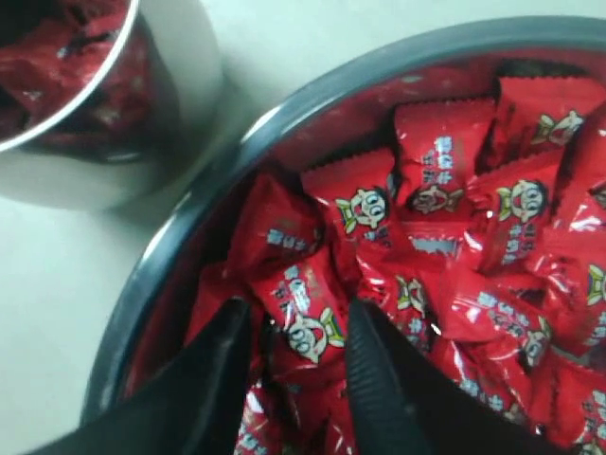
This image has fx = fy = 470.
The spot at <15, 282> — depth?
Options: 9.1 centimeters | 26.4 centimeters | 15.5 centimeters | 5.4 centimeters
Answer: 15.5 centimeters
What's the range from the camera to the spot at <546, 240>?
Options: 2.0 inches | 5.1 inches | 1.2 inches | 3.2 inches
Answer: 5.1 inches
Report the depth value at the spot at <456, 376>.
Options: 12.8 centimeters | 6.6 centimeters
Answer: 12.8 centimeters
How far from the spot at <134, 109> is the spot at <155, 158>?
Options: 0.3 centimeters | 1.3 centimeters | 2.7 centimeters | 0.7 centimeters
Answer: 2.7 centimeters
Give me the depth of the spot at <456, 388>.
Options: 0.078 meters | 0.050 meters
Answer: 0.078 meters
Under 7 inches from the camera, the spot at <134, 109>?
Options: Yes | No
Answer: Yes
